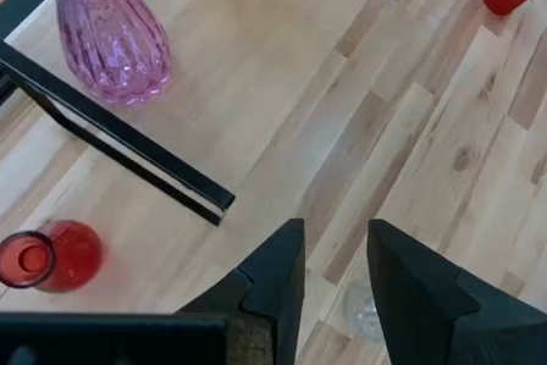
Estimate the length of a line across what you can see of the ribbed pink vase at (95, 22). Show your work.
Real span ≈ 5.3 cm
Endpoints: (60, 30), (149, 10)
Span in the image = √((149 - 60)² + (30 - 10)²) = 91 px
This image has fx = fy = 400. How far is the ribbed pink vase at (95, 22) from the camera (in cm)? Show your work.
Depth = focal length × real span / span in the image = 400 × 5.3 / 91 = 23.3 cm
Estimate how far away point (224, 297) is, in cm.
6.4
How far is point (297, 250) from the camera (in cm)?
8.5
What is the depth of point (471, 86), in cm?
54.4
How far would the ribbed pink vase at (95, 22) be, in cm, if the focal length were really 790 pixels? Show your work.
Depth = focal length × real span / span in the image = 790 × 5.3 / 91 = 46.0 cm
